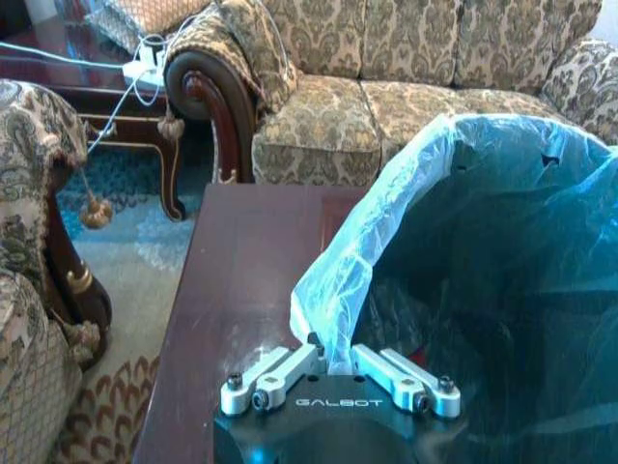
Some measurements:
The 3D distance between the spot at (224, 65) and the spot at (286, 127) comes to 27 cm.
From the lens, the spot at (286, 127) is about 122 cm away.
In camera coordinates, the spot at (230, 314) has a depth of 58 cm.
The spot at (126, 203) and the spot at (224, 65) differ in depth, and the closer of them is the spot at (224, 65).
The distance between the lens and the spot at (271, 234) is 74 cm.
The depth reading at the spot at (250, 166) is 126 cm.
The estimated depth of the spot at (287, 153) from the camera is 120 cm.
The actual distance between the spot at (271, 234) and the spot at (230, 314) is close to 20 cm.
